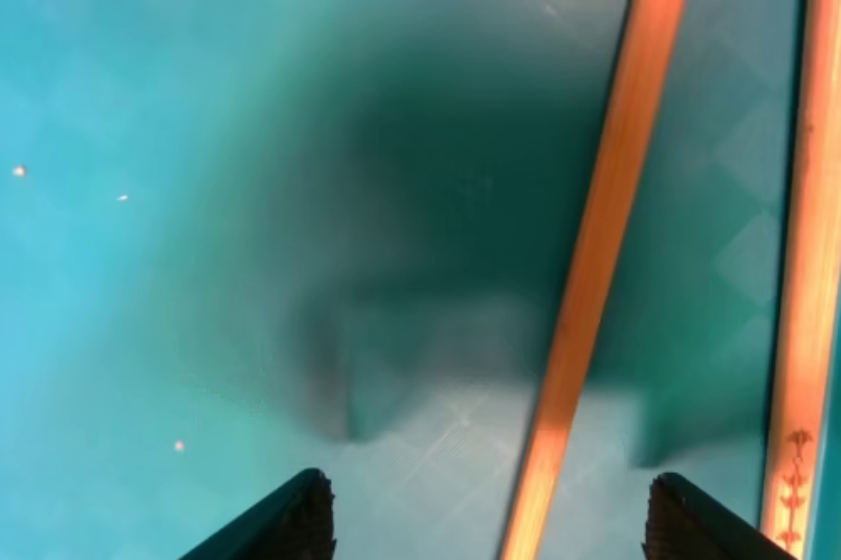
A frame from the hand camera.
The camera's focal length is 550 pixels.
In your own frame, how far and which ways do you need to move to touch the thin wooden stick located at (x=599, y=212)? Roughly 1 inch right, 2 inches up and 1 inch forward.
